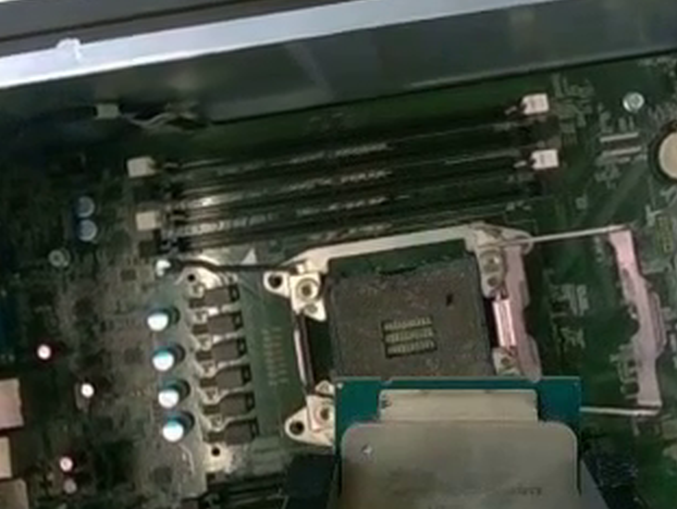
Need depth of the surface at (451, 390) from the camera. 0.166 m, roughly.
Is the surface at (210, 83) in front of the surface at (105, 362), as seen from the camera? yes
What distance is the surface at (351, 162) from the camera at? 0.329 m, roughly.
